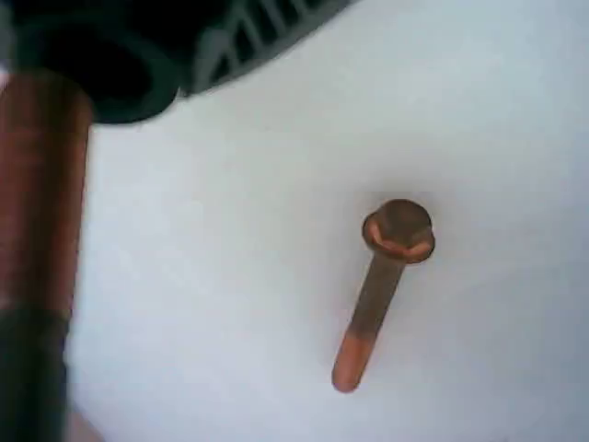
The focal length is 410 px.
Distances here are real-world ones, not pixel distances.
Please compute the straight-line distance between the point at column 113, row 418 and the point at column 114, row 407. Straight line: 0.005 meters.
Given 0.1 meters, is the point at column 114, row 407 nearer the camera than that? No
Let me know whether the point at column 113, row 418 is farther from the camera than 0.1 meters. Yes
